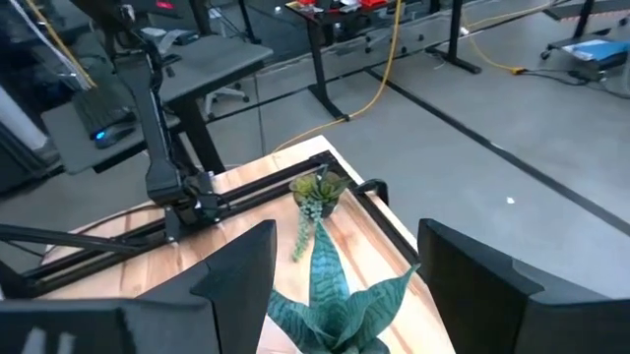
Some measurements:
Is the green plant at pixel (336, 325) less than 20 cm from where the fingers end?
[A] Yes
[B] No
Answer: B
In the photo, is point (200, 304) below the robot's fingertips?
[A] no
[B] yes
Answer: B
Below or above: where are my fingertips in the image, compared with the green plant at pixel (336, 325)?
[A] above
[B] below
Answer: A
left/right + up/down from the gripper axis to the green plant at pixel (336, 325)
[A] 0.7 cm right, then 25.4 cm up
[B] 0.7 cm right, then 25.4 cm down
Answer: B
